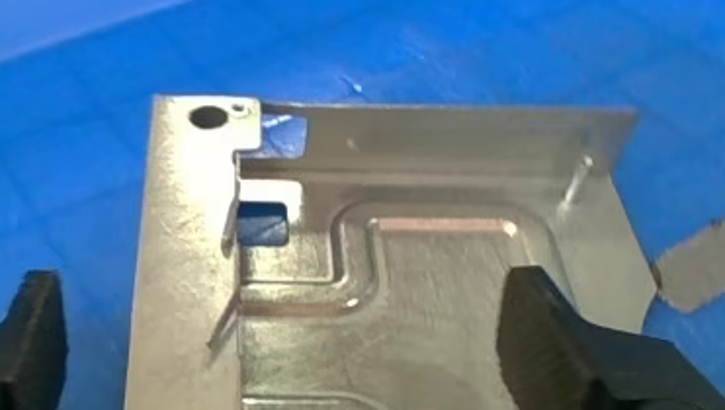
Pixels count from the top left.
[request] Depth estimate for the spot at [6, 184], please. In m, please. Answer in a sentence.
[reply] The spot at [6, 184] lies at roughly 0.345 meters from the camera.
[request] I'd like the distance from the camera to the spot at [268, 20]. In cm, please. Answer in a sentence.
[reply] From the viewpoint of this photo, the spot at [268, 20] is 45.7 centimeters away.
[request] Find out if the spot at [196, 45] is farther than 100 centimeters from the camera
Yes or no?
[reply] No.
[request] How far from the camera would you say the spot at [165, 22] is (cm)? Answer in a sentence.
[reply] Seen from the camera, the spot at [165, 22] lies at a depth of 44.6 centimeters.
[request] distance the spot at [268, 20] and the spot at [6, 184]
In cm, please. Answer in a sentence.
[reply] The direct distance between the spot at [268, 20] and the spot at [6, 184] works out to 17.4 centimeters.
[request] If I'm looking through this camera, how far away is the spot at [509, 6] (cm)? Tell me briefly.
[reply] The spot at [509, 6] is at a depth of 48.8 centimeters.
